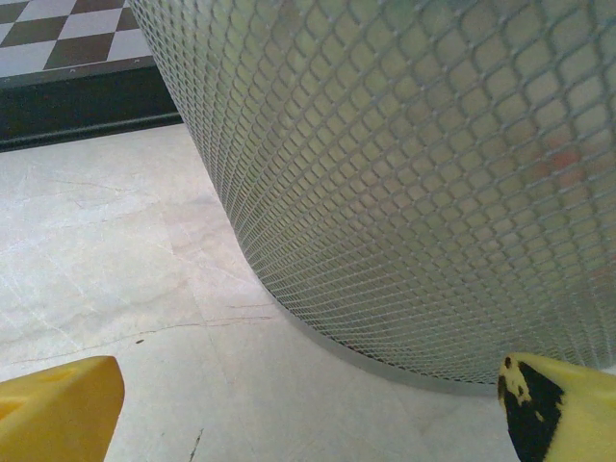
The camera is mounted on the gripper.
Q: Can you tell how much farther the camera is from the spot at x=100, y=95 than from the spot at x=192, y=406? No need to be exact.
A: approx. 86 millimetres
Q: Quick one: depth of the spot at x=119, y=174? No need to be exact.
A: approx. 232 millimetres
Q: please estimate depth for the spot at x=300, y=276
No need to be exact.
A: approx. 120 millimetres
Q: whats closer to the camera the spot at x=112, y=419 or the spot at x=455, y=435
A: the spot at x=112, y=419
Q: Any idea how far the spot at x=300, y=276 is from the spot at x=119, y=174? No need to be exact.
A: approx. 166 millimetres
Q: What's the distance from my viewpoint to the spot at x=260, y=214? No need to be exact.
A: approx. 109 millimetres
